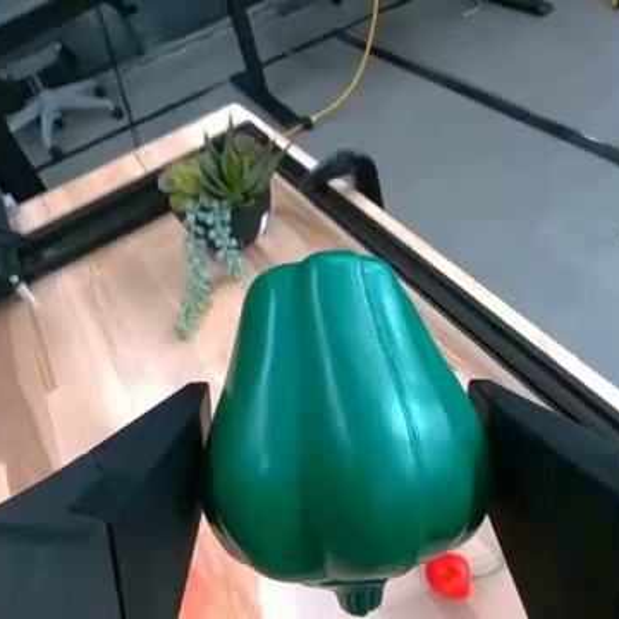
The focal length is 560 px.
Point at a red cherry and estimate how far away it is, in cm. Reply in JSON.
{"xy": [447, 575], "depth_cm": 30.8}
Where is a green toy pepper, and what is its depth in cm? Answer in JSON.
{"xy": [348, 456], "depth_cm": 7.8}
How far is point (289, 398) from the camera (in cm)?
8.4
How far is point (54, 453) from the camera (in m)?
0.45
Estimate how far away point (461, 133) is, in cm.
227.4
